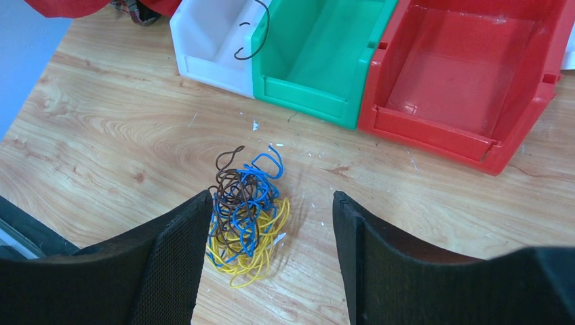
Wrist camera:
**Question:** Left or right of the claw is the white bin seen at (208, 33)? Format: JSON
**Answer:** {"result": "left"}

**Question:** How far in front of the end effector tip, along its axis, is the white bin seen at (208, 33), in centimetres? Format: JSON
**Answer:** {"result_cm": 29.0}

